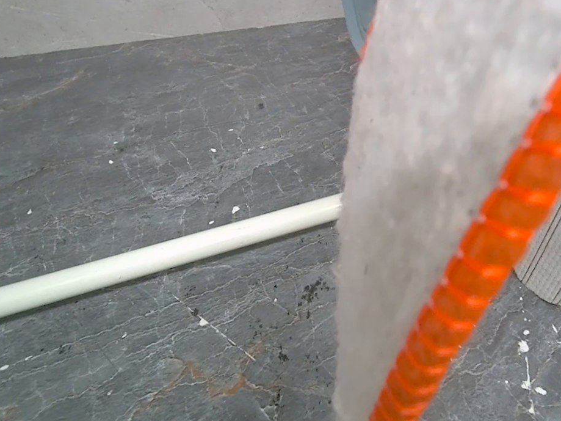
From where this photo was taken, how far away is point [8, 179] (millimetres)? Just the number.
338

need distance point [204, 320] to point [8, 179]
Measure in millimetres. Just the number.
203

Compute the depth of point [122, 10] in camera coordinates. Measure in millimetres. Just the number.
503

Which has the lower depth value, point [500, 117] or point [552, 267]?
point [500, 117]

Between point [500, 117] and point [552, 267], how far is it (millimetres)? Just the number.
152

